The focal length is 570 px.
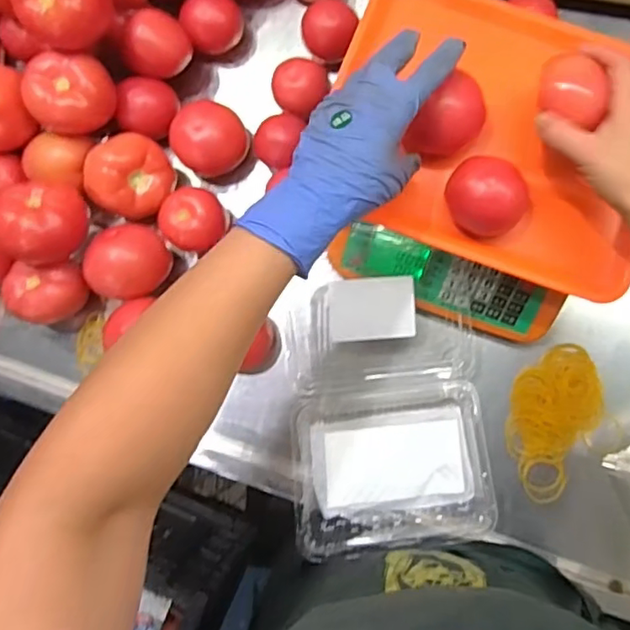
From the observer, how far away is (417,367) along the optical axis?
0.59 meters

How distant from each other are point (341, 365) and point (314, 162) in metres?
0.27

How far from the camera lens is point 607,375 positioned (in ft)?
1.83

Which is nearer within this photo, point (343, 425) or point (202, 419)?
point (202, 419)

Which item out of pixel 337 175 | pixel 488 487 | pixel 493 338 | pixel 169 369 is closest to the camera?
pixel 169 369

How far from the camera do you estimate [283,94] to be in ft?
1.86

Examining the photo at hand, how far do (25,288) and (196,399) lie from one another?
0.33 metres

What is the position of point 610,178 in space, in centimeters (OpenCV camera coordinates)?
(20.9, -9.6, 36.5)

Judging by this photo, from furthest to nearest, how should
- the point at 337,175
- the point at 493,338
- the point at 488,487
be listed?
the point at 493,338 > the point at 488,487 > the point at 337,175

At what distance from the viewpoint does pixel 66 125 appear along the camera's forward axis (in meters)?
0.56

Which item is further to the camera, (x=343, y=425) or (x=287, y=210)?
(x=343, y=425)

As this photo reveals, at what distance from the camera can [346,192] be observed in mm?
363

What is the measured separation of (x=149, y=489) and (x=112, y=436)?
0.137ft

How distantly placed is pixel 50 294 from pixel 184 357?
0.31 m

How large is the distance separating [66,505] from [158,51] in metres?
0.45

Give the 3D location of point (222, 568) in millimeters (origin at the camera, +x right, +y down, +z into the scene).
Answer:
(-89, 263, 682)

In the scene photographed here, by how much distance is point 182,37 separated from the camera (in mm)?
580

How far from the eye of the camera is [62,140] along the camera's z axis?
0.58 meters

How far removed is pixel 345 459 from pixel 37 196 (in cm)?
37.3

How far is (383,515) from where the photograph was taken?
1.844ft

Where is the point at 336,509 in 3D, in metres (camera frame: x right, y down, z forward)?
(0.027, 0.175, 0.564)

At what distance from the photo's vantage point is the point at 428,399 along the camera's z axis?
0.59 meters

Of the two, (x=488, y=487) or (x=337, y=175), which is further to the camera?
(x=488, y=487)
